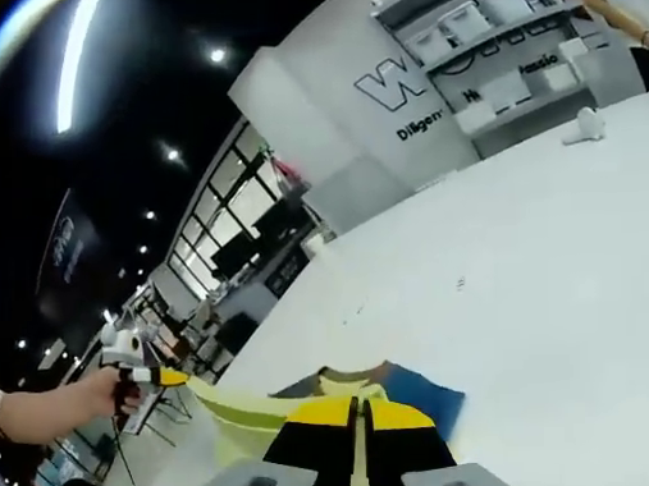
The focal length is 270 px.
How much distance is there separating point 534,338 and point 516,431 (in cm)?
9.7

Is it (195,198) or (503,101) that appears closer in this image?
(503,101)

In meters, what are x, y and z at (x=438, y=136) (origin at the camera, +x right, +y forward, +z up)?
(1.002, 2.187, 1.004)

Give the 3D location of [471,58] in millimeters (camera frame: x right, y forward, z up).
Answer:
(1168, 1663, 1638)

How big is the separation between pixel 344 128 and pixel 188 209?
3880 mm

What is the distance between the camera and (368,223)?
1.028 metres

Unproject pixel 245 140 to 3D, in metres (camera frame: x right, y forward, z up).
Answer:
(-1.209, 3.758, 1.558)

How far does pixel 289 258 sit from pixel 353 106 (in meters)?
1.592

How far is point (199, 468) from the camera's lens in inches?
14.00

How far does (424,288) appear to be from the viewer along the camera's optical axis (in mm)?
403

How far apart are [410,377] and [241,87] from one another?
3083mm

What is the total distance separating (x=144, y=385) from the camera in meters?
0.313

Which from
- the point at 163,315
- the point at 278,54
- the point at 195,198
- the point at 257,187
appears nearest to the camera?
the point at 278,54

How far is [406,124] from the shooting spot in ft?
7.440

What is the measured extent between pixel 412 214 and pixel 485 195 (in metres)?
0.255

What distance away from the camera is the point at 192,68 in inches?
89.69

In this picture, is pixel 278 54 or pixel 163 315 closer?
pixel 278 54

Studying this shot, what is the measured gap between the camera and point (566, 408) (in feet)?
0.363

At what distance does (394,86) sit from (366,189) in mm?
1527

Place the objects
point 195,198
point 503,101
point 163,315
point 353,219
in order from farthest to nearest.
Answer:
point 195,198
point 163,315
point 503,101
point 353,219

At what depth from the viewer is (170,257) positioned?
6.181 metres

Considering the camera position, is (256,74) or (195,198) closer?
(256,74)

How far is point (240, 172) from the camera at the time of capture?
4.117m
